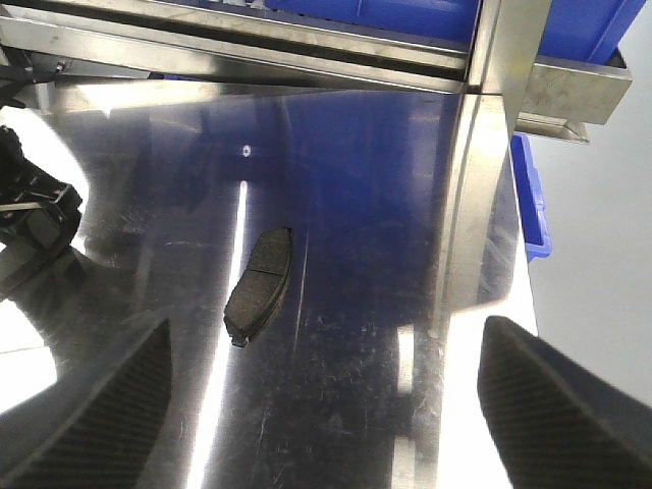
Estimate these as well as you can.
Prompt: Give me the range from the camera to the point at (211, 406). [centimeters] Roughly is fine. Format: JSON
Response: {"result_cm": 35}

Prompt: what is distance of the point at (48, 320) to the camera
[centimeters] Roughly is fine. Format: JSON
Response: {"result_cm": 40}

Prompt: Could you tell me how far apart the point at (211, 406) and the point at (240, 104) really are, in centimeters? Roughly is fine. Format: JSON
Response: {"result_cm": 36}

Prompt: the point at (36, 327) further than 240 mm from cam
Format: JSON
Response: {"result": true}

